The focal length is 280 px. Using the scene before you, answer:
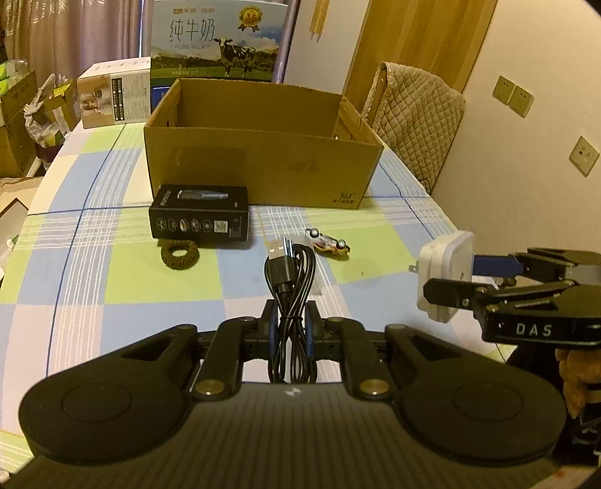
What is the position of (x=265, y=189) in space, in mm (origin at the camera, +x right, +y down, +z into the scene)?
(-42, -74, 412)

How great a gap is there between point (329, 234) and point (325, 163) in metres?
0.106

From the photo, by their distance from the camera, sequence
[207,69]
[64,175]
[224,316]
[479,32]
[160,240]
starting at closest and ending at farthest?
[224,316] → [160,240] → [64,175] → [207,69] → [479,32]

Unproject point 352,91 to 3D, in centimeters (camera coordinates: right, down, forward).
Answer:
(19.1, -47.4, 80.6)

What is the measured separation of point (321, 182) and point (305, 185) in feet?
0.082

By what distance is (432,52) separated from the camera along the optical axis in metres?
0.720

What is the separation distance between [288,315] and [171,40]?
1.880 ft

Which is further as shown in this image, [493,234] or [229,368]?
[493,234]

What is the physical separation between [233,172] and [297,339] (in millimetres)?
298

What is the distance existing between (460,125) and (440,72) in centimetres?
23.9

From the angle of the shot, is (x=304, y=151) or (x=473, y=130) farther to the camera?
(x=473, y=130)

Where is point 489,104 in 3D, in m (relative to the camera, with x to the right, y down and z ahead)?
(0.716, -0.491, 0.753)

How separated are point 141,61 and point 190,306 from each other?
583 mm

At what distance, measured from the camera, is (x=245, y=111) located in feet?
1.680

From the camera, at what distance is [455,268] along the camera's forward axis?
0.183 metres

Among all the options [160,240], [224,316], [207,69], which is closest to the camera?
[224,316]

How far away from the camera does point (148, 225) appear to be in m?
0.364

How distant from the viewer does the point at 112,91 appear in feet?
1.509

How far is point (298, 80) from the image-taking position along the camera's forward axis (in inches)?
47.37

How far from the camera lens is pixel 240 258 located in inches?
14.17

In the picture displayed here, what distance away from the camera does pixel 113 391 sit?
0.161 ft

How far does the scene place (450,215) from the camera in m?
1.023

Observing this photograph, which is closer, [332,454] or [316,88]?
[332,454]
